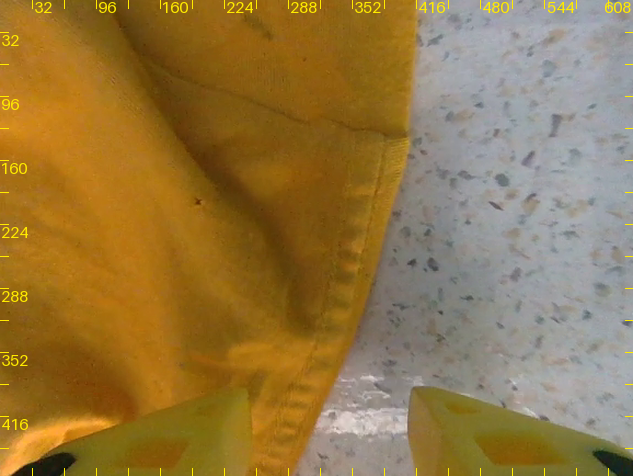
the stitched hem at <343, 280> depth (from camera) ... 103 mm
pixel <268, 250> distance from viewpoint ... 106 mm
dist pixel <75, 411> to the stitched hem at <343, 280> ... 82 mm
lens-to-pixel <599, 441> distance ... 65 mm
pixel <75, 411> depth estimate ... 115 mm
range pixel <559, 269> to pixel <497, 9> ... 58 mm
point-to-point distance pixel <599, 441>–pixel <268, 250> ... 75 mm
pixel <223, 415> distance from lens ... 76 mm
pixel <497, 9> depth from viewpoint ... 90 mm
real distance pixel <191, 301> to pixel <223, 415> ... 39 mm
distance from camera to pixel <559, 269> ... 97 mm
